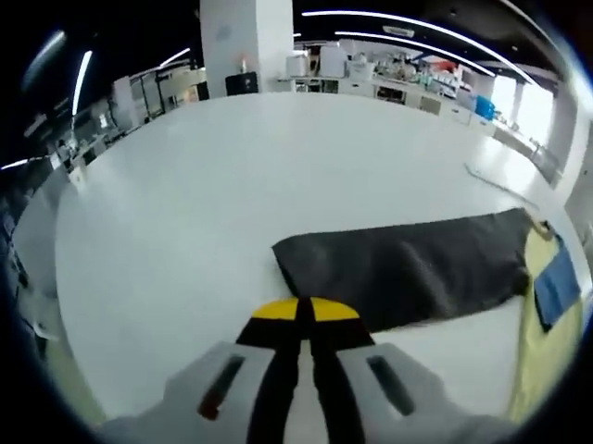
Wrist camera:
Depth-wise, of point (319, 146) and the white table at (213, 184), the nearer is the white table at (213, 184).
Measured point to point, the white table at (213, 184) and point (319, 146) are 19.8 centimeters apart.
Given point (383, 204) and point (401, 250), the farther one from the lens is point (383, 204).
